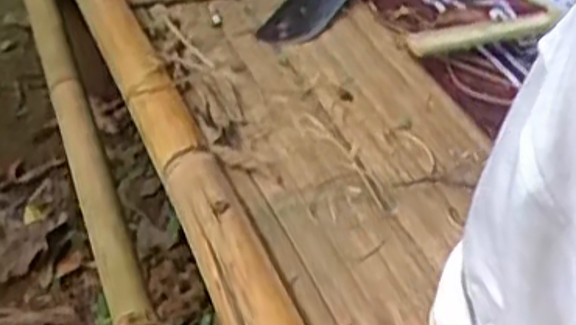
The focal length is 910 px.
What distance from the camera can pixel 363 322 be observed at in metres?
0.796

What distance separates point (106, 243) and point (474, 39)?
0.533 meters

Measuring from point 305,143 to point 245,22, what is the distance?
299mm

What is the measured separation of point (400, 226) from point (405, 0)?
0.504m

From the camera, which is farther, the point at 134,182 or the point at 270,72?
the point at 134,182

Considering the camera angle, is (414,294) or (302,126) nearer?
(414,294)

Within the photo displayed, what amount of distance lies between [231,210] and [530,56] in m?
0.575

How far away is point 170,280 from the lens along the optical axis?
4.809ft

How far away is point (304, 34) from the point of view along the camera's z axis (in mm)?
1246

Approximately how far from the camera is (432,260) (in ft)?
2.878

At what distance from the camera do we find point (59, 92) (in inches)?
52.23

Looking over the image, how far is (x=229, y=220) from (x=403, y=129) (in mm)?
275

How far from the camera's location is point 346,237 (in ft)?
2.955

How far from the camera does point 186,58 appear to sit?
1142mm

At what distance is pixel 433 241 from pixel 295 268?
15.0 centimetres

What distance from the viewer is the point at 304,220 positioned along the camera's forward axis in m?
0.906

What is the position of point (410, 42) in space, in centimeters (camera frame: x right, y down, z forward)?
(16.1, -15.8, 119.8)

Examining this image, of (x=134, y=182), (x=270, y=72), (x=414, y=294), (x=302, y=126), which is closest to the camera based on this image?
(x=414, y=294)

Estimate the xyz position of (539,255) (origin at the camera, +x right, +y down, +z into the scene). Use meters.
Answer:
(0.082, 0.031, 0.294)

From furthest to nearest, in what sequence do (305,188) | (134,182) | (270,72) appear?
(134,182) → (270,72) → (305,188)

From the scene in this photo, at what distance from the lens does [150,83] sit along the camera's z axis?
1.060 m

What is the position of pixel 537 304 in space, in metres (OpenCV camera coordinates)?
(0.084, 0.048, 0.306)

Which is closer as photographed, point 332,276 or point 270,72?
point 332,276
